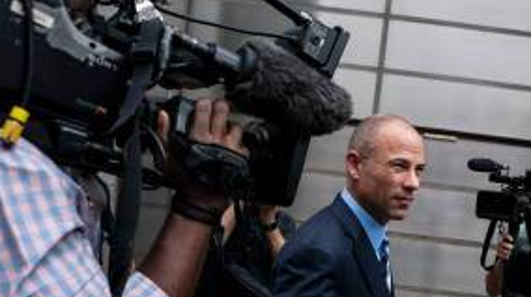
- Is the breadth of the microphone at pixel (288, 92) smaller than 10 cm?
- yes
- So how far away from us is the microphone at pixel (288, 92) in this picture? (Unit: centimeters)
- The microphone at pixel (288, 92) is at a depth of 122.9 cm.
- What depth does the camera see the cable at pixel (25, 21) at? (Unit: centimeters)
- Relative to the camera, the cable at pixel (25, 21) sits at a depth of 105.6 cm.
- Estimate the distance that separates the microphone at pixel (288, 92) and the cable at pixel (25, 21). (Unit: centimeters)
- The real-world distance between the microphone at pixel (288, 92) and the cable at pixel (25, 21) is approximately 30.2 cm.
